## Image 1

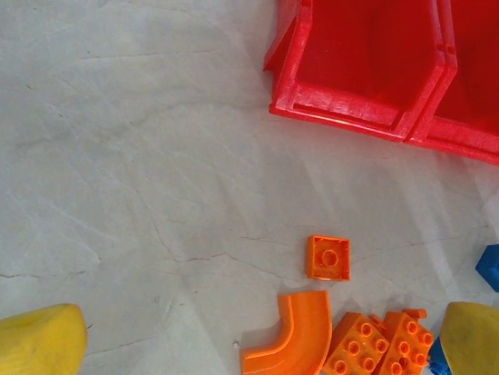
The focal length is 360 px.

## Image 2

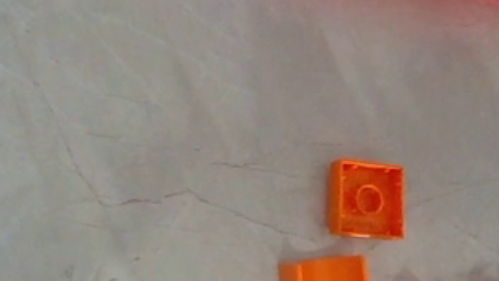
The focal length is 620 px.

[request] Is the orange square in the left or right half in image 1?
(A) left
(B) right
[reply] B
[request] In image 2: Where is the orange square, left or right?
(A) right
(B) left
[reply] A
